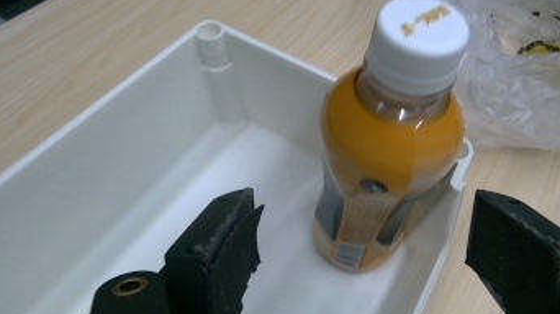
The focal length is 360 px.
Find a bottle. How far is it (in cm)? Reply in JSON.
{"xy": [392, 115], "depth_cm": 12.4}
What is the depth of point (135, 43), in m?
0.334
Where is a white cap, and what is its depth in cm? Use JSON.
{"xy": [420, 36], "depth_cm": 10.5}
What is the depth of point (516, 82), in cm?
26.4
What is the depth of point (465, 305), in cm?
23.7
